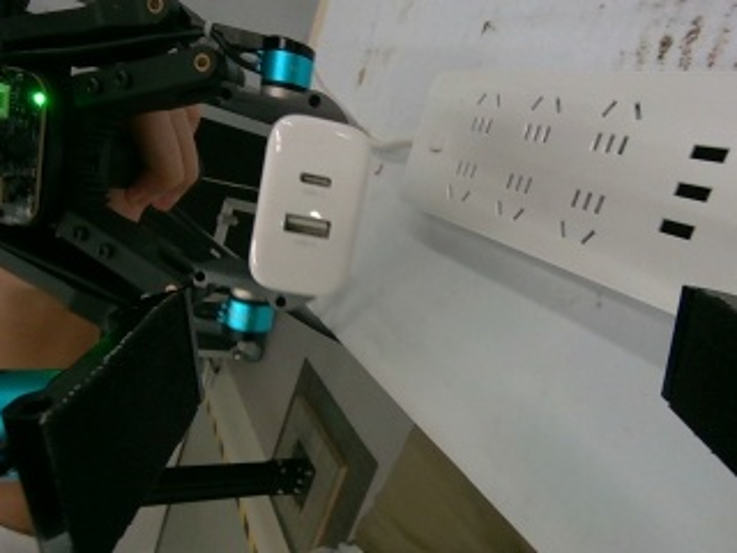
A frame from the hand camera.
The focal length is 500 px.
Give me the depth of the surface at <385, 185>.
approx. 40.0 cm

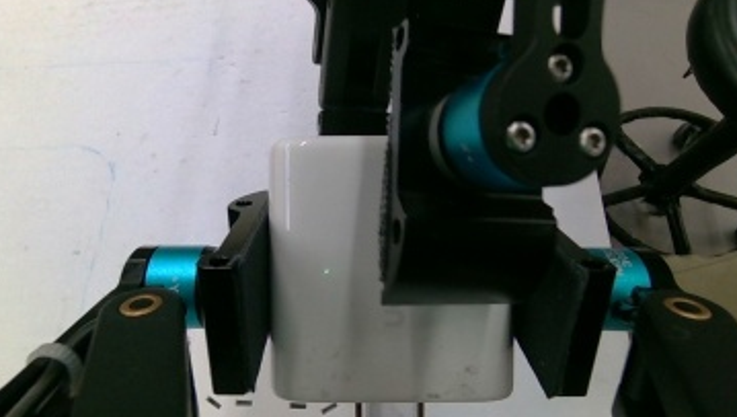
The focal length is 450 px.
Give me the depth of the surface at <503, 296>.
approx. 7.9 cm

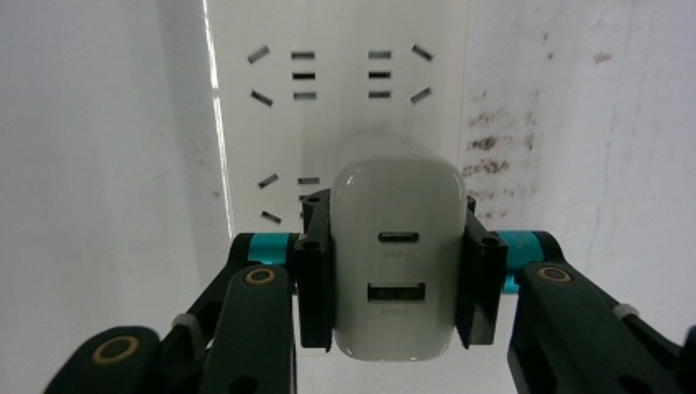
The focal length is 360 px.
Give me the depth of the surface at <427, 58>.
approx. 11.9 cm

